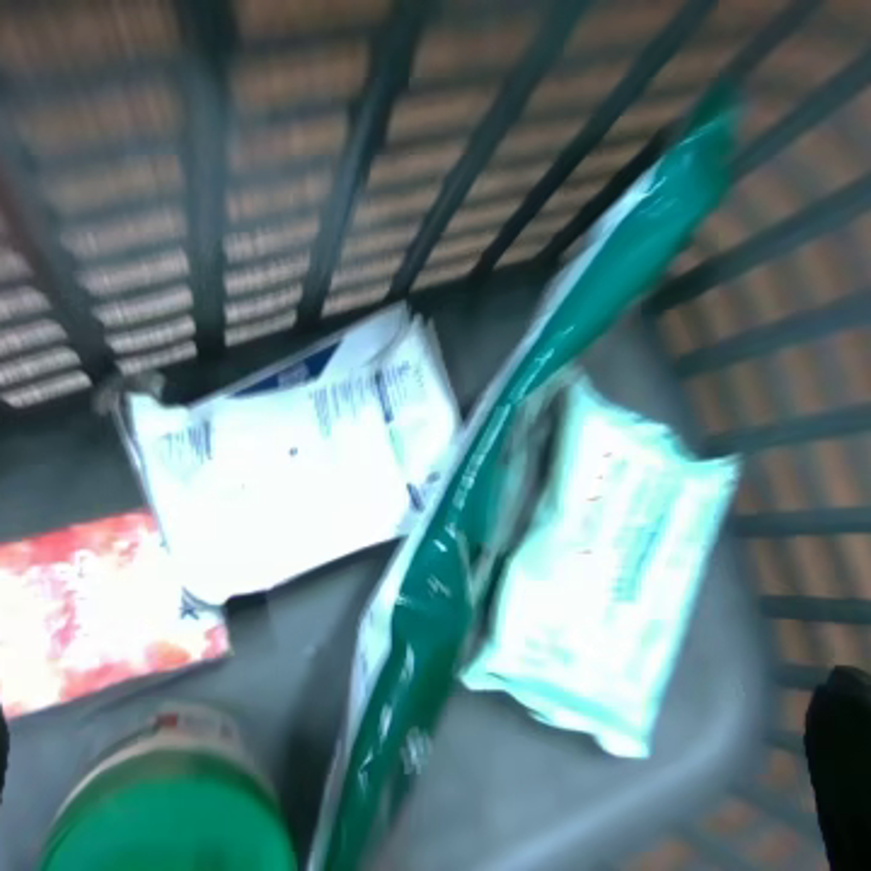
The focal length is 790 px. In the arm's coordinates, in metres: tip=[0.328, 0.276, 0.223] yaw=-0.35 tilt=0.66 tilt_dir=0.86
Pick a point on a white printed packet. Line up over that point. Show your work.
White printed packet: at (598, 584)
Going straight down, the gripper lands at: (261, 609)
Error right in the picture ≈ 0.123 m
Error up in the picture ≈ 0.010 m
Picture right, in the arm's axes = (cos(yaw), sin(yaw)) = (cos(-0.35), sin(-0.35)) = (0.939, -0.343)
Picture up, in the arm's axes = (-sin(yaw), cos(yaw)) = (0.343, 0.939)
Move = error right · picture right + error up · picture up = 0.123 · (0.939, -0.343) + 0.010 · (0.343, 0.939) = (0.119, -0.033) m
New position = tip + move = (0.328, 0.276) + (0.119, -0.033) = (0.447, 0.243) m
Distance to move = √(0.119² + (-0.033)²) = 0.123 m
Lined up to begin with (within 0.02 m)? 0.123 ≥ 0.02, so no
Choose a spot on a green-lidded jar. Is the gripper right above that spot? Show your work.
Green-lidded jar: at (170, 809)
Going straight down, the gripper lands at: (261, 609)
Error right in the picture ≈ -0.029 m
Error up in the picture ≈ -0.044 m
Picture right, in the arm's axes = (cos(yaw), sin(yaw)) = (cos(-0.35), sin(-0.35)) = (0.939, -0.343)
Picture up, in the arm's axes = (-sin(yaw), cos(yaw)) = (0.343, 0.939)
Move = error right · picture right + error up · picture up = -0.029 · (0.939, -0.343) + (-0.044) · (0.343, 0.939) = (-0.042, -0.031) m
New position = tip + move = (0.328, 0.276) + (-0.042, -0.031) = (0.286, 0.245) m
Distance to move = √((-0.042)² + (-0.031)²) = 0.052 m
Lined up (within 0.02 m)? 0.052 ≥ 0.02, so no
